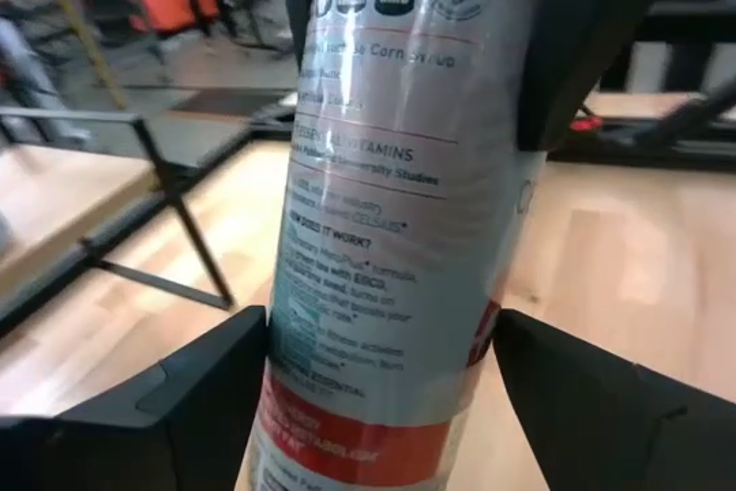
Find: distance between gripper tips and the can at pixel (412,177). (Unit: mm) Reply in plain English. About 44 mm from the can at pixel (412,177).
